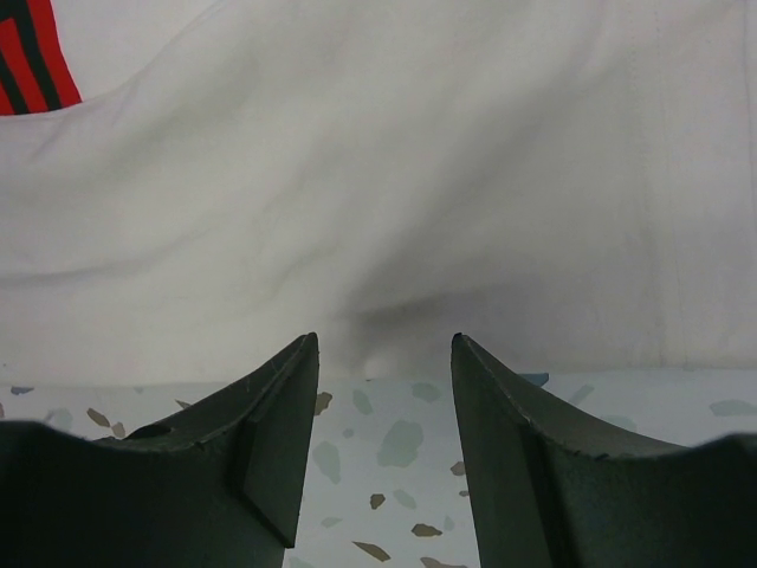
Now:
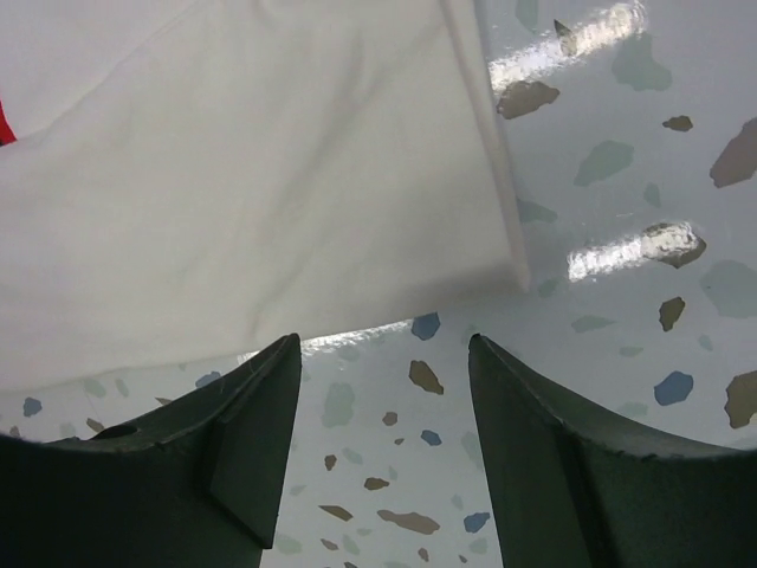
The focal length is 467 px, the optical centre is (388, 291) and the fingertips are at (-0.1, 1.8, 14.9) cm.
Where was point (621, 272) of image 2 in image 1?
out of view
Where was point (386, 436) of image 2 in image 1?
[451, 485]
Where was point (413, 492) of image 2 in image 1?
[467, 546]
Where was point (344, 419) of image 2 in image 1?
[405, 461]
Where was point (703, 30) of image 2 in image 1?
out of view
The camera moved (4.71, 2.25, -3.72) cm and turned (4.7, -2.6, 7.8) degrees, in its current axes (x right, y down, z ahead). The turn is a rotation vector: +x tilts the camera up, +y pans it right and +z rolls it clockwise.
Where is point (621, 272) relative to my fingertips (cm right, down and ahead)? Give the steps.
In image 1: out of view, so can't triangulate
Estimated depth: about 17.2 cm
Right of the camera = (x - centre x) * depth / focal length = (621 - 388) * 17.2 / 467 = 8.6 cm
Down from the camera = (y - centre y) * depth / focal length = (272 - 291) * 17.2 / 467 = -0.7 cm
From the fingertips = (right, down, depth) - fingertips = (8.6, -0.7, 17.2) - (-0.1, 1.8, 14.9) = (8.7, -2.5, 2.3) cm
Between the fingers? no
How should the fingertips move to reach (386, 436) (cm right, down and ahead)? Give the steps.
In image 1: (451, 485)
Lens distortion: small
Without the rotation = (451, 485) rotated by (-4.7, 2.6, -7.8) degrees = (505, 521)
Disparity in x = 505 - 386 = 119 px
Pixels from centre = 505 - 388 = 117 px
Depth = (focal length * move right - pixels from centre * move ahead) / disparity = (467 * 4.71 - 117 * (-3.72)) / 119 = (2199.57 - (-435.24)) / 119 = 2634.81 / 119 = 22.1 cm
Right of the camera = (x - centre x) * depth / focal length = (386 - 388) * 22.1 / 467 = -0.1 cm
Down from the camera = (y - centre y) * depth / focal length = (436 - 291) * 22.1 / 467 = 6.9 cm
From the fingertips = (right, down, depth) - fingertips = (-0.1, 6.9, 22.1) - (-0.1, 1.8, 14.9) = (0.0, 5.1, 7.2) cm
Between the fingers? no
